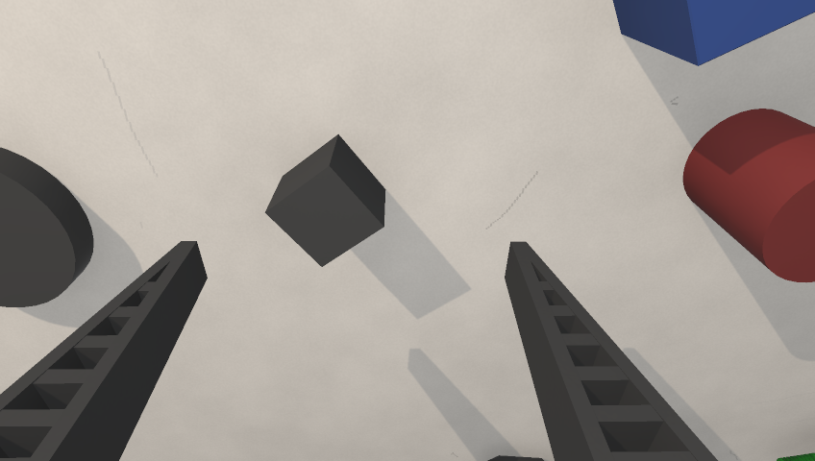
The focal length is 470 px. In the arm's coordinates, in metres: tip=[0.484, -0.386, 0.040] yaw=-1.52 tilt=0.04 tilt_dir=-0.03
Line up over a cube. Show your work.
Cube: pixel (329, 202)
Where the gripper would land: (361, 218)
Error right in the image ≈ -0.009 m
Error up in the image ≈ 0.005 m
Image right, in the arm's axes = (cos(yaw), sin(yaw)) = (cos(-1.52), sin(-1.52)) = (0.051, -0.999)
Image up, in the arm's axes = (-sin(yaw), cos(yaw)) = (0.999, 0.051)
Move = error right · image right + error up · image up = -0.009 · (0.051, -0.999) + 0.005 · (0.999, 0.051) = (0.005, 0.009) m
Target = tip + move = (0.484, -0.386) + (0.005, 0.009) = (0.489, -0.377) m
Distance to move = √(0.005² + 0.009²) = 0.010 m
Lined up before moving (within 0.02 m)? 0.010 < 0.02, so yes
